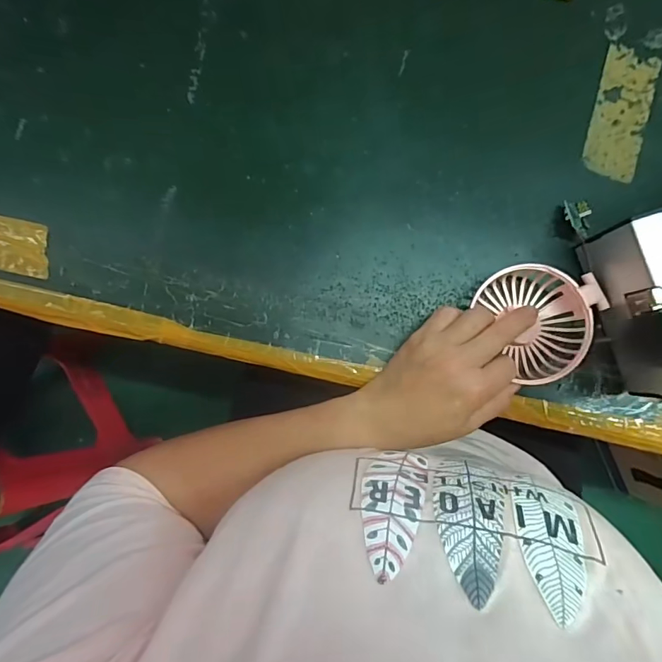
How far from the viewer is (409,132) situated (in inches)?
15.17

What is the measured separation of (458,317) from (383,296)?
69mm

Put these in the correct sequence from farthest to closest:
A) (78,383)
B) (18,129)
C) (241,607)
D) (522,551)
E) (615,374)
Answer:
1. (78,383)
2. (18,129)
3. (615,374)
4. (522,551)
5. (241,607)

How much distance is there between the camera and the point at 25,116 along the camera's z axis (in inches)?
15.72

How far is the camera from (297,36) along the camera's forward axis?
38.9 centimetres

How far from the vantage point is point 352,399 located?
1.171 ft

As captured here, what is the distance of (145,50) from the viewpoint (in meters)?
0.394

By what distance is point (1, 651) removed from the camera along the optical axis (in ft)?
0.681

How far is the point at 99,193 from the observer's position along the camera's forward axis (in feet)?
1.270

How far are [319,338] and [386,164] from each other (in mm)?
158

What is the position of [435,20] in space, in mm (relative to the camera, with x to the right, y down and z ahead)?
(90, -266, 389)

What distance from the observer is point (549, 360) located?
363mm

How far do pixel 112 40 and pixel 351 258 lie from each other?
0.924ft

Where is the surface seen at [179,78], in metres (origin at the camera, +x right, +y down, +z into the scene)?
(-0.129, -0.217, 0.392)

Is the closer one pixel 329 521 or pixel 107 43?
pixel 329 521

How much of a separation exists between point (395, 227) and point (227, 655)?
0.308m

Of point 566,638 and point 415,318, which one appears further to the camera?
point 415,318

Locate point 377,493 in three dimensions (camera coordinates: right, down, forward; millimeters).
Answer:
(28, 96, 273)

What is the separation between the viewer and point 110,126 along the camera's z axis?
392mm

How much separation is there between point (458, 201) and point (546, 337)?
13.3 cm

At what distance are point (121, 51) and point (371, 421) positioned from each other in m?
0.378

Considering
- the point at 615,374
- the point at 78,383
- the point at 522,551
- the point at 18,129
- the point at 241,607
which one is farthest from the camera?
the point at 78,383
